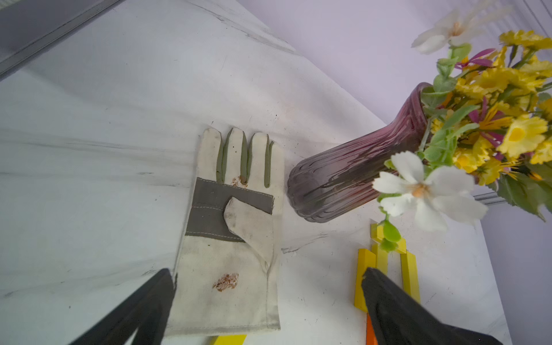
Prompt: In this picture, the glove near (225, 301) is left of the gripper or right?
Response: Left

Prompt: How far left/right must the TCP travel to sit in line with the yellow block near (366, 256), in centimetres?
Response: Right by 17.4 centimetres

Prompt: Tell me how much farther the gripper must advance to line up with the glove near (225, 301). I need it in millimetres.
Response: 82 millimetres

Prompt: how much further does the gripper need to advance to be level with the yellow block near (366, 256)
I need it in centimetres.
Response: 18.7 centimetres

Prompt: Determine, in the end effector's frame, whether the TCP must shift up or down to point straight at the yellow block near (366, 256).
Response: Down

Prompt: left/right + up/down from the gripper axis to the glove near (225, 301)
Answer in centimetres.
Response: Left by 5.7 centimetres, down by 15.4 centimetres

